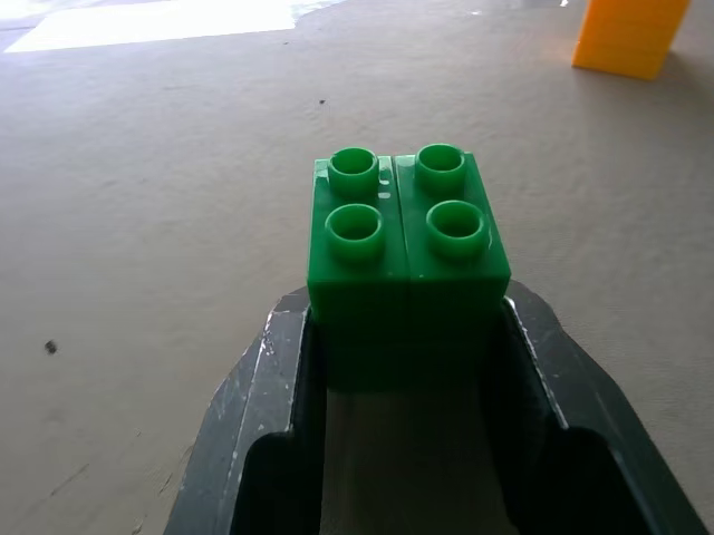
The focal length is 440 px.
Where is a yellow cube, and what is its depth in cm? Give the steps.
Pixel: (625, 37)
Edges: (583, 25), (672, 41)
Apparent size = √((672 − 583)² + (41 − 25)²) = 90 px
Physical size ≈ 3.3 cm
Distance = focal length × physical size ÷ apparent size = 440 × 3.3 ÷ 90 = 16.1 cm
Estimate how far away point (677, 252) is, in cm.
11.2
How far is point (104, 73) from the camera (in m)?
0.222
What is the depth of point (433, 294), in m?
0.071
